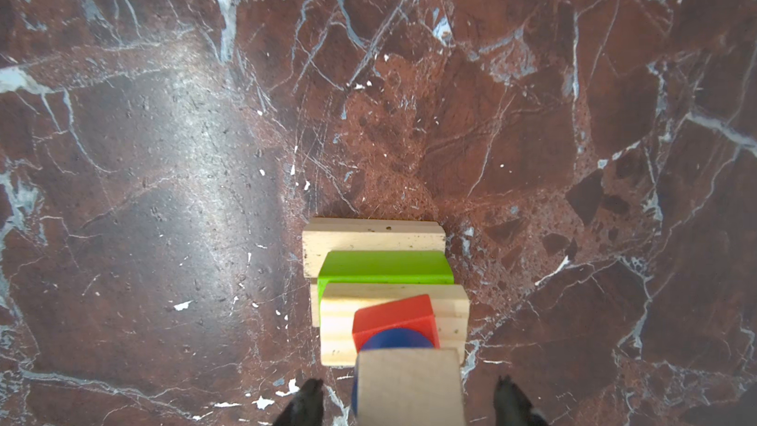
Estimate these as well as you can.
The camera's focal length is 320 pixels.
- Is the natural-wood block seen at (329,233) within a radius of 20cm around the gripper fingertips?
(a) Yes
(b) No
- a
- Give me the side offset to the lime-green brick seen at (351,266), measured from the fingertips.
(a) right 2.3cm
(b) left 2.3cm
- b
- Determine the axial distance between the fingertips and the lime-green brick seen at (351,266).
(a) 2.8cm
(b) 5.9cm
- b
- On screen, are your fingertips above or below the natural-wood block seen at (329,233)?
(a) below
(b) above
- a
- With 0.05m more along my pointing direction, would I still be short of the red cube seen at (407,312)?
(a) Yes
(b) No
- b
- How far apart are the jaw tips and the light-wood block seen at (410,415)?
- 0.8cm.
